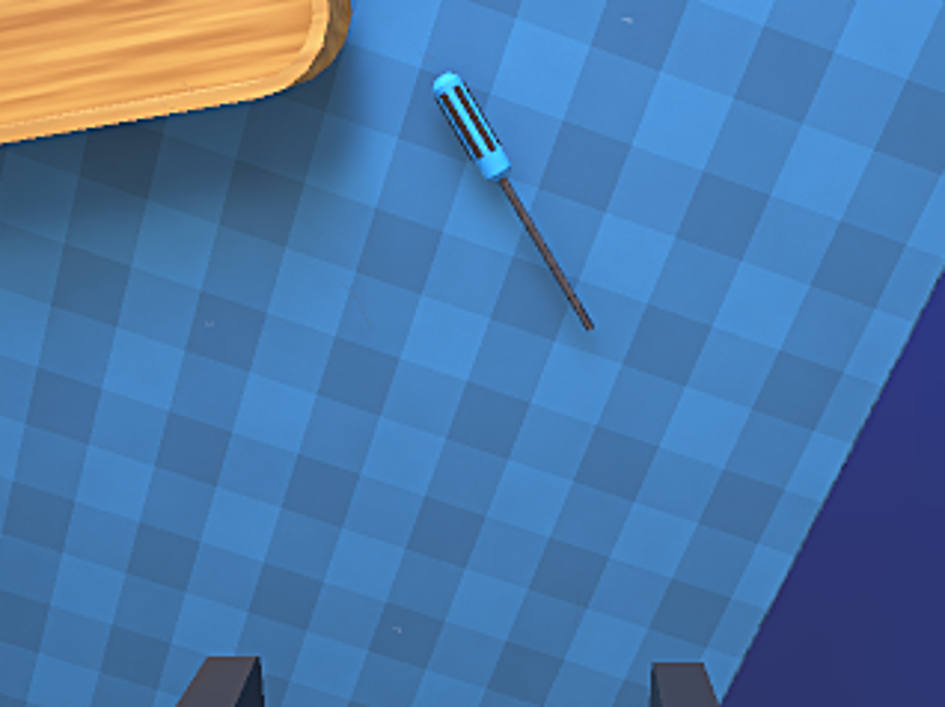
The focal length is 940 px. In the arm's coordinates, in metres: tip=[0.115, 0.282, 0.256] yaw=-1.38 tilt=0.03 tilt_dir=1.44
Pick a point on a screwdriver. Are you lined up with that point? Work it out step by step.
Screwdriver: at (494, 164)
Going straight down, the gripper lands at: (518, 256)
Gap right in the image ≈ -0.007 m
Gap up in the image ≈ 0.036 m
Image right, in the arm's axes = (cos(yaw), sin(yaw)) = (cos(-1.38), sin(-1.38)) = (0.190, -0.982)
Image up, in the arm's axes = (-sin(yaw), cos(yaw)) = (0.982, 0.190)
Move = gap right × image right + gap up × image up = -0.007 × (0.190, -0.982) + 0.036 × (0.982, 0.190) = (0.034, 0.014) m
Target = tip + move = (0.115, 0.282) + (0.034, 0.014) = (0.149, 0.296) m
Distance to move = √(0.034² + 0.014²) = 0.037 m
Lined up (within 0.02 m)? 0.037 ≥ 0.02, so no
